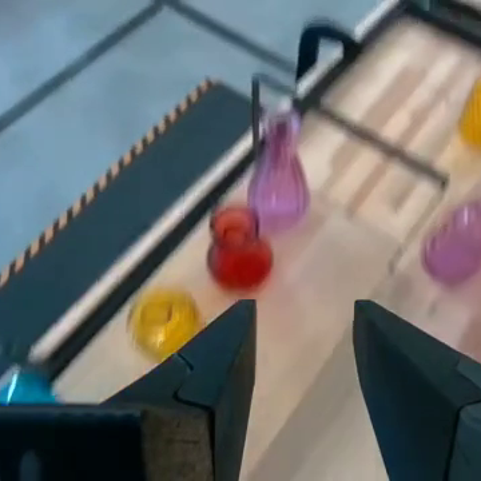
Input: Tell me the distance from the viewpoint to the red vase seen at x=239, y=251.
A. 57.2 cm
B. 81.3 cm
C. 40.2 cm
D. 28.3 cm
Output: C
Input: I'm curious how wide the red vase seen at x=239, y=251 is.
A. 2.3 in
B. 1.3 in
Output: A
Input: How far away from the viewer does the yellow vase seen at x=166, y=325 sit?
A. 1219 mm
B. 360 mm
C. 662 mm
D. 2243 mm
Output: B
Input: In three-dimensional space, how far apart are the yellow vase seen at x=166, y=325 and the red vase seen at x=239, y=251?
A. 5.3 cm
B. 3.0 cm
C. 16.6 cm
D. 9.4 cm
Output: D
